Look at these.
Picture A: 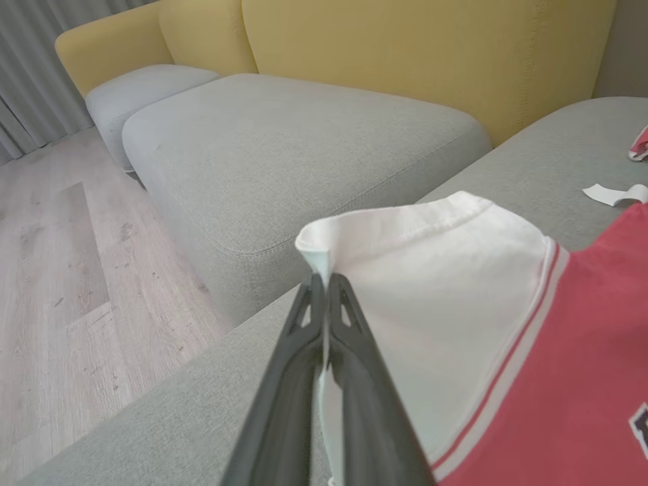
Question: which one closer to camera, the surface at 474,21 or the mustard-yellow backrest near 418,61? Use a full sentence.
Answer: When the surface at 474,21 and the mustard-yellow backrest near 418,61 are compared by distance to the camera, the closer is the surface at 474,21.

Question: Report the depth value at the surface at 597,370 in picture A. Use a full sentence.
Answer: The z-distance from the camera to the surface at 597,370 in picture A is 18.2 centimeters.

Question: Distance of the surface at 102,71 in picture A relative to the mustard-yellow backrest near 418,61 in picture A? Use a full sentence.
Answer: A straight line from the mustard-yellow backrest near 418,61 in picture A to the surface at 102,71 in picture A would be 217.2 centimeters long.

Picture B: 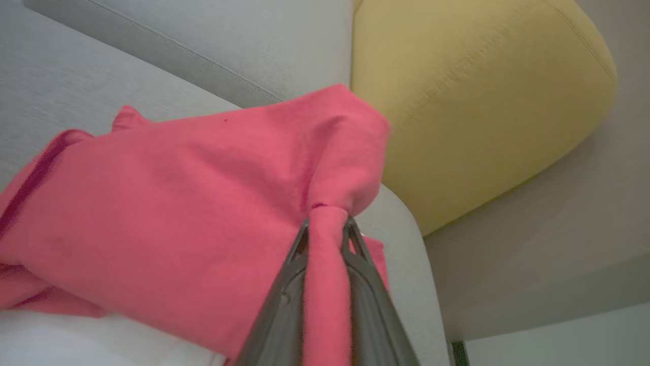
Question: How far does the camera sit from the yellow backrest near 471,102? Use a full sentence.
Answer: From the look of it, the yellow backrest near 471,102 is 36.6 centimeters from the camera.

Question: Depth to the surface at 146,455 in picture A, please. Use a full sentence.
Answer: The surface at 146,455 in picture A lies at roughly 22.6 centimeters from the camera.

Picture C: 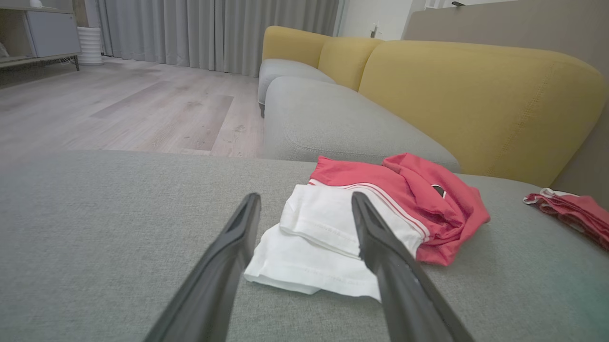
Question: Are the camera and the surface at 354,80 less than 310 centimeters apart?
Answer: yes

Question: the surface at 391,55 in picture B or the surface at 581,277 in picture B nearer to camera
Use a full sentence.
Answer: For the surface at 391,55 in picture B versus the surface at 581,277 in picture B, closer to the camera is the surface at 581,277 in picture B.

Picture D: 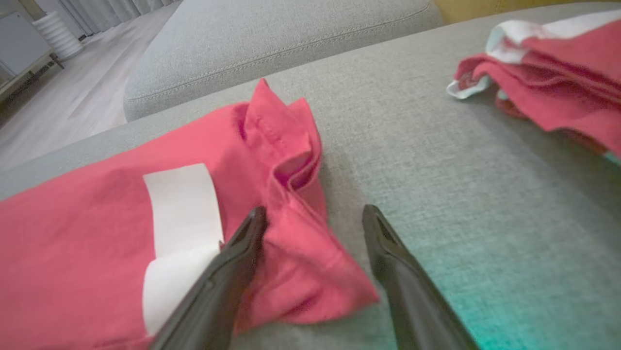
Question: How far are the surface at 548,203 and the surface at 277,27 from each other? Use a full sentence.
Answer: The distance of the surface at 548,203 from the surface at 277,27 is about 38.7 centimeters.

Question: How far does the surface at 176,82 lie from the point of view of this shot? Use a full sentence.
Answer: The distance from the camera to the surface at 176,82 is 35.7 centimeters.

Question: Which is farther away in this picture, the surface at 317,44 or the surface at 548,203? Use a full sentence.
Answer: Between the surface at 317,44 and the surface at 548,203, the one lying at greater depth is the surface at 317,44.

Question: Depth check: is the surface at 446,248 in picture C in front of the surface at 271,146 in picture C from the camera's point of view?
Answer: yes

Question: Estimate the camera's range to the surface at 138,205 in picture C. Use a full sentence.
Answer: From where the picture was taken, the surface at 138,205 in picture C is about 23.7 centimeters away.

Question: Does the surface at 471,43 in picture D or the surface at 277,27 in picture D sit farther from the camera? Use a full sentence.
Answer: As for the surface at 471,43 in picture D and the surface at 277,27 in picture D, the farther away is the surface at 277,27 in picture D.

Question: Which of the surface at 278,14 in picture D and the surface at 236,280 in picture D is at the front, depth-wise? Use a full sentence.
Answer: Checking the surface at 278,14 in picture D against the surface at 236,280 in picture D, the one with less depth is the surface at 236,280 in picture D.

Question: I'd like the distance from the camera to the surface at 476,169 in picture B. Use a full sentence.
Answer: Relative to the camera, the surface at 476,169 in picture B sits at a depth of 45.0 centimeters.

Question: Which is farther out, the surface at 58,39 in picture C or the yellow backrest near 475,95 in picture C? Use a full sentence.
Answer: As for the surface at 58,39 in picture C and the yellow backrest near 475,95 in picture C, the farther away is the surface at 58,39 in picture C.

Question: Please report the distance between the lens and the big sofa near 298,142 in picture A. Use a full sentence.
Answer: The estimated depth of the big sofa near 298,142 in picture A from the camera is 60.8 centimeters.

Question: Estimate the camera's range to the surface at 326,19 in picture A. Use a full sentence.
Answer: Relative to the camera, the surface at 326,19 in picture A sits at a depth of 90.5 centimeters.

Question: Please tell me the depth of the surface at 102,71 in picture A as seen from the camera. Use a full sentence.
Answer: The distance from the camera to the surface at 102,71 in picture A comes out to 204.9 centimeters.

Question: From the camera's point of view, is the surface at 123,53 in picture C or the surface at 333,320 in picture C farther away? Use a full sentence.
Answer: As for the surface at 333,320 in picture C and the surface at 123,53 in picture C, the farther away is the surface at 123,53 in picture C.

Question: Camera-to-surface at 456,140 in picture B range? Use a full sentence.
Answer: The surface at 456,140 in picture B is at a depth of 41.1 centimeters.

